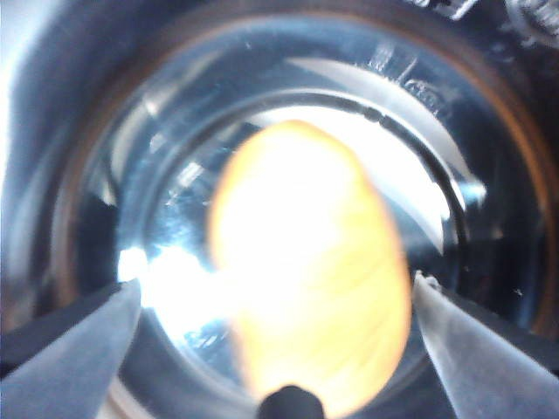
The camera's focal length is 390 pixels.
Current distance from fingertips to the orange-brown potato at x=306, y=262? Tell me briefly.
Straight-line range from the fingertips to the orange-brown potato at x=306, y=262: 0.029 m.

